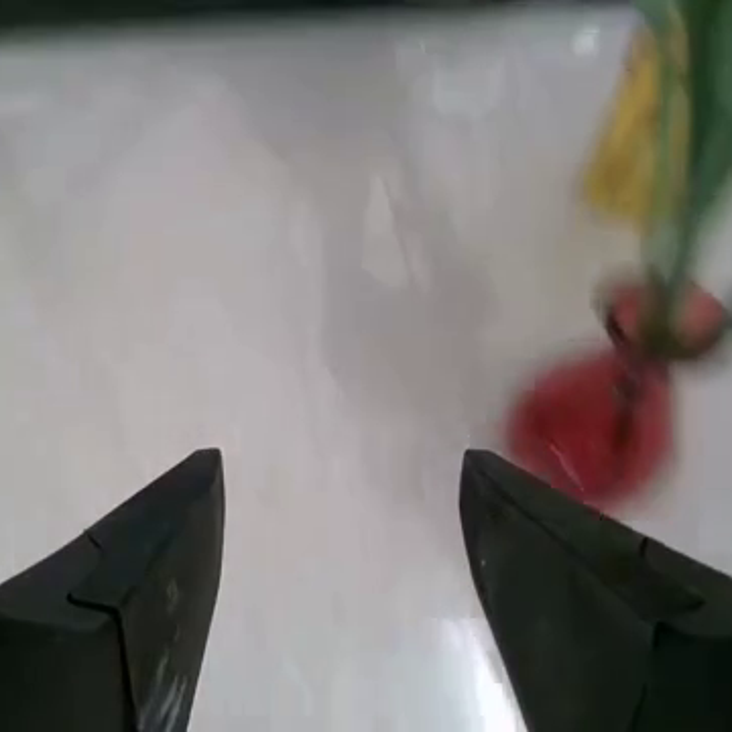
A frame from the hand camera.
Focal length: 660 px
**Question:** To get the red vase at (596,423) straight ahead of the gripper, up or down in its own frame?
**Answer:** down

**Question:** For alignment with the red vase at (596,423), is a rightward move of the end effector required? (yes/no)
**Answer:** yes

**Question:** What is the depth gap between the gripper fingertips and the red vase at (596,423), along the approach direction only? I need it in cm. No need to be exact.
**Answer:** roughly 14 cm

